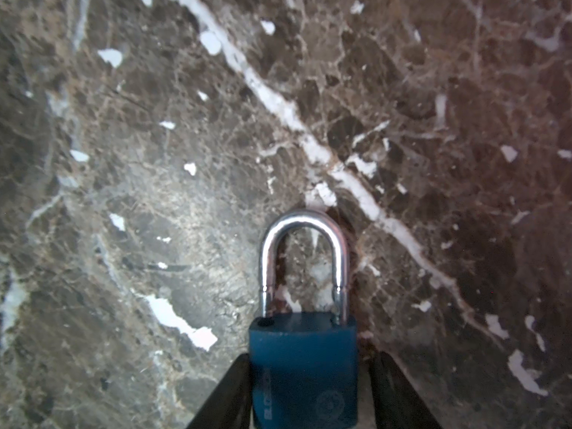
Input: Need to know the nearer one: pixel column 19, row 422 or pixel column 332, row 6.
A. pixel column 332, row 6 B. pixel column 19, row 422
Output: A. pixel column 332, row 6
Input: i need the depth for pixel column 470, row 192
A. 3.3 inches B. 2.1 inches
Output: A. 3.3 inches
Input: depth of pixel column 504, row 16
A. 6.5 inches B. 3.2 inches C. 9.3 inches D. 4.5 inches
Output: B. 3.2 inches
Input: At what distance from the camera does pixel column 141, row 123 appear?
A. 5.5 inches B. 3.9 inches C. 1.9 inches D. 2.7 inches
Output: B. 3.9 inches
